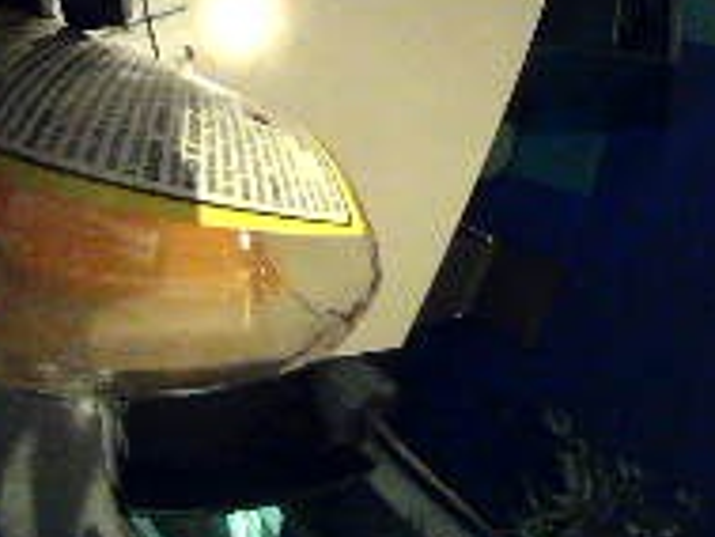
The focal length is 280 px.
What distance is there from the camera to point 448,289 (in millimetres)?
1278

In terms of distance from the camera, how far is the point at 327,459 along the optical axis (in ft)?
7.33

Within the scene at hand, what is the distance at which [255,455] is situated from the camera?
5.445 ft

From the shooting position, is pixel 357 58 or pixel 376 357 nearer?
pixel 357 58

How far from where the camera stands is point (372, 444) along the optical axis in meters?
2.86

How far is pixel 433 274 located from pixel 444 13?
0.43m

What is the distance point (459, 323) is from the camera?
164.7 centimetres

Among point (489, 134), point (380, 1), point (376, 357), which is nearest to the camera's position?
point (380, 1)

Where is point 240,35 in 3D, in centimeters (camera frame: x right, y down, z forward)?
(-11.5, -19.7, 19.3)

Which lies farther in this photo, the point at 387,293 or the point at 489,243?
the point at 489,243

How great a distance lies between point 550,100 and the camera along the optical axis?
924mm

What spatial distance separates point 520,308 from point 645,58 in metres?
1.19

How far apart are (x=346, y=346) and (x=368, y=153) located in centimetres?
29.6

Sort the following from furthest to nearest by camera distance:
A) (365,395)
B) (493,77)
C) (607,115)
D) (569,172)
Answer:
(365,395)
(569,172)
(607,115)
(493,77)

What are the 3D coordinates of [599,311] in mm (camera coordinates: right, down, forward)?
(1064, 249, 1001)

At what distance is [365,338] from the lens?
0.48m

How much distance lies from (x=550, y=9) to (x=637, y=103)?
0.52 meters

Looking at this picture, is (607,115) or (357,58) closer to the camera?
(357,58)

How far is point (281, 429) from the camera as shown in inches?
68.32

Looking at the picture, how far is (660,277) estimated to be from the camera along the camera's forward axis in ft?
2.54

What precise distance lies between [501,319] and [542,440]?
0.74 m

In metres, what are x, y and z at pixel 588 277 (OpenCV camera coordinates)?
(1.030, 0.087, 1.036)

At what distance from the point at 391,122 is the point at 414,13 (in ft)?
0.48
